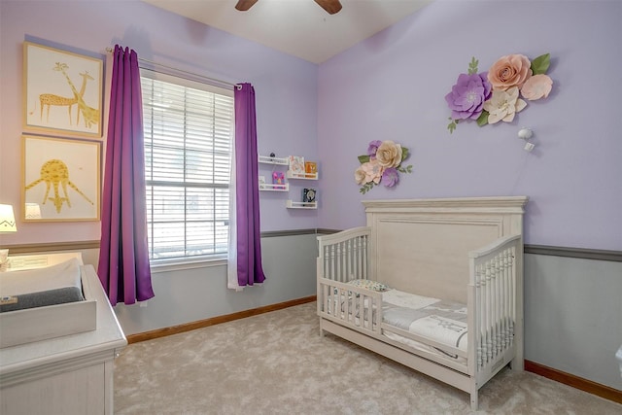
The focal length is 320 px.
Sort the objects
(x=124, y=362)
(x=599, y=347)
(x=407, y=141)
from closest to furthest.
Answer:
1. (x=599, y=347)
2. (x=124, y=362)
3. (x=407, y=141)

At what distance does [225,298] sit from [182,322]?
409 mm

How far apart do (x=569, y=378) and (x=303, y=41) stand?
329 cm

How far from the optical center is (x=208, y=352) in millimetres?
2268

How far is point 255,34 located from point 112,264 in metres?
2.31

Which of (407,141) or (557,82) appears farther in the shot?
(407,141)

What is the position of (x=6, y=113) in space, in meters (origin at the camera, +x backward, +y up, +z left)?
(-1.97, 0.59, 1.90)

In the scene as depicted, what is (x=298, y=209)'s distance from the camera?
11.3ft

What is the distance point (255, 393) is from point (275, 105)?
2.53 metres

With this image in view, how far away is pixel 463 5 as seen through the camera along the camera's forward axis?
2.34 m

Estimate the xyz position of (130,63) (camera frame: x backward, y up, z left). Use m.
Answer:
(-2.30, 1.04, 1.31)

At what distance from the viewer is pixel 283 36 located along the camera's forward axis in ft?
9.80

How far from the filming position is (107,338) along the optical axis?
0.76m

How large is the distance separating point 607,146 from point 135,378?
3.00 m

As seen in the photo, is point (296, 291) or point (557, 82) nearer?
point (557, 82)

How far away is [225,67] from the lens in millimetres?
2900

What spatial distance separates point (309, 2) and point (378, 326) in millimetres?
2458

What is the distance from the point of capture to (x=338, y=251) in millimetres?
2648

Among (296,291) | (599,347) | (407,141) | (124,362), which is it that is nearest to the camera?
(599,347)

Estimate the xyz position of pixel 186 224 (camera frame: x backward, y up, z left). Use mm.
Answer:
(-2711, -150, 1070)

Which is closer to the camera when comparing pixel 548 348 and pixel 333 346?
pixel 548 348

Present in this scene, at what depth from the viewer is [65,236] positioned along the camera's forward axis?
7.11 feet

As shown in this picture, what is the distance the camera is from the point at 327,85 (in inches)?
137
